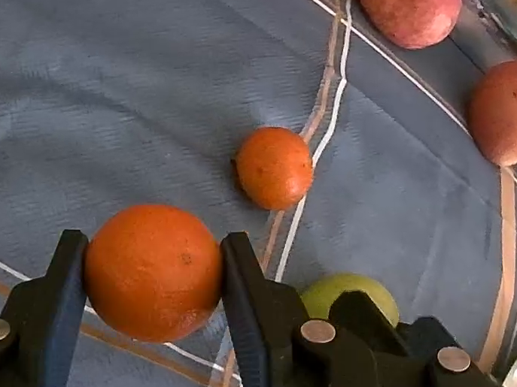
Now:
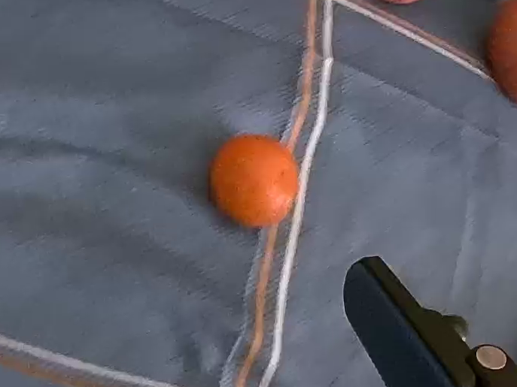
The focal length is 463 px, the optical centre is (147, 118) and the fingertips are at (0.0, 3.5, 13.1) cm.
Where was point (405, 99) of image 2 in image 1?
[397, 130]
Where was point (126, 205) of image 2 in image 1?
[159, 168]
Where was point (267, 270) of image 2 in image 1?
[269, 252]
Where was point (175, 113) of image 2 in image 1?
[212, 95]
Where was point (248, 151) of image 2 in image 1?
[277, 141]
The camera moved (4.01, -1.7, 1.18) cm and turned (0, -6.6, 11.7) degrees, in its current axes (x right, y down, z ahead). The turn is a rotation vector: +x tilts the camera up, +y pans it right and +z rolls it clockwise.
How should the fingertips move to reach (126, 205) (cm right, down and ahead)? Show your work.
Match in image 1: (159, 168)
Lens distortion: small
With the camera's turn undone = (159, 168) rotated by (0, 6.6, -11.7) degrees = (222, 160)
Parallax in x = 222 − 126 = 96 px
Pixels from centre = 222 − 147 = 75 px
Depth = (focal length × move right − pixels from centre × move ahead) ÷ parallax = (463 × 4.01 − 75 × 1.18) ÷ 96 = (1856.63 − 88.5) ÷ 96 = 1768.13 ÷ 96 = 18.4 cm
Right of the camera = (x − centre x) × depth ÷ focal length = (126 − 147) × 18.4 ÷ 463 = -0.8 cm
Down from the camera = (y − centre y) × depth ÷ focal length = (205 − 118) × 18.4 ÷ 463 = 3.5 cm
From the fingertips = (right, down, depth) − fingertips = (-0.8, 3.5, 18.4) − (0.0, 3.5, 13.1) = (-0.8, 0.0, 5.3) cm
Would closing now pinch that exact spot? no
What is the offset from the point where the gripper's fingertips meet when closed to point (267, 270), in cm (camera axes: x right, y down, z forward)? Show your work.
Match in image 1: (269, 252)
Lens distortion: large, but it has little effect on this depth
With the camera's turn undone = (269, 252) rotated by (0, 6.6, -11.7) degrees = (354, 223)
Parallax in x = 354 − 267 = 87 px
Pixels from centre = 354 − 147 = 207 px
Depth = (focal length × move right − pixels from centre × move ahead) ÷ parallax = (463 × 4.01 − 207 × 1.18) ÷ 87 = (1856.63 − 244.26) ÷ 87 = 1612.37 ÷ 87 = 18.5 cm
Right of the camera ≈ 5.1 cm
Down from the camera ≈ 6.5 cm
From the fingertips = (right, down, depth) − fingertips = (5.1, 6.5, 18.5) − (0.0, 3.5, 13.1) = (5.1, 3.0, 5.4) cm
Would closing now pinch that exact spot? no
